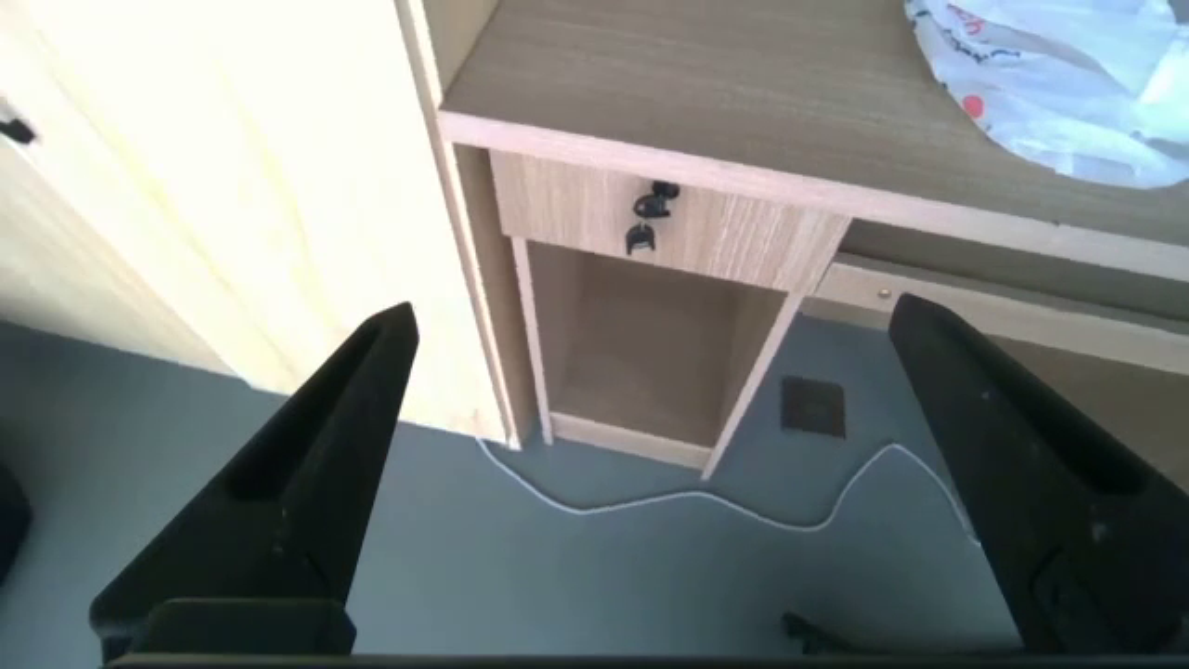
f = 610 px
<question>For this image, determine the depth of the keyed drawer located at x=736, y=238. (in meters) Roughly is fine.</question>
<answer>0.51</answer>
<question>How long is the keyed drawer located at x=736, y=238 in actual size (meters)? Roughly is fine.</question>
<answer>0.28</answer>
